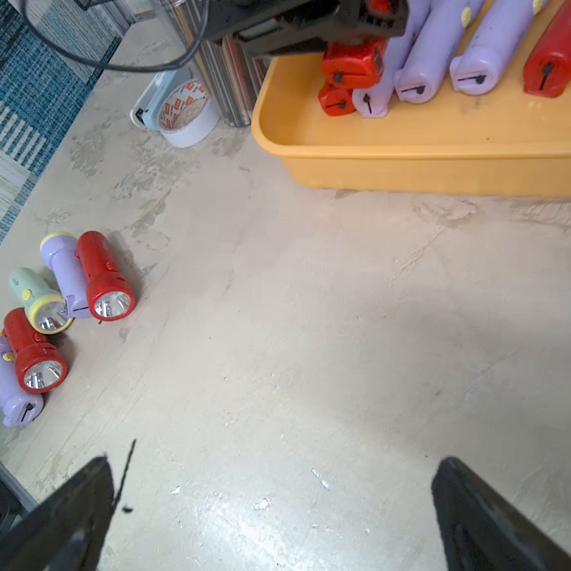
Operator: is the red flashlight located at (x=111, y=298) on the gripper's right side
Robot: No
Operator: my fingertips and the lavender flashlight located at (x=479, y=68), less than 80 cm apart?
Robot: Yes
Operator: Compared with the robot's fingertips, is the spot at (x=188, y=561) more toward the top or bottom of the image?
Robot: Bottom
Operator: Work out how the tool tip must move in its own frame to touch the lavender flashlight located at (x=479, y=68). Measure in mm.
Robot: Right: 167 mm, up: 120 mm, forward: 262 mm
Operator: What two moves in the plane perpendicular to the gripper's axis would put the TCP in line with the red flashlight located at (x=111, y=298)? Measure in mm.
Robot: Left: 183 mm, down: 81 mm
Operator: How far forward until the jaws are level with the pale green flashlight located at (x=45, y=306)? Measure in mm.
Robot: 283 mm
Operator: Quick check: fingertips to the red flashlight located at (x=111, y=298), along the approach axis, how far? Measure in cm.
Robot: 26.2 cm
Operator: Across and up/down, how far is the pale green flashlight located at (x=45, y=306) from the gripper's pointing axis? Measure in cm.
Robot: Left: 27.6 cm, down: 10.3 cm
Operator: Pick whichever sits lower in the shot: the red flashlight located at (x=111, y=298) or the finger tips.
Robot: The finger tips
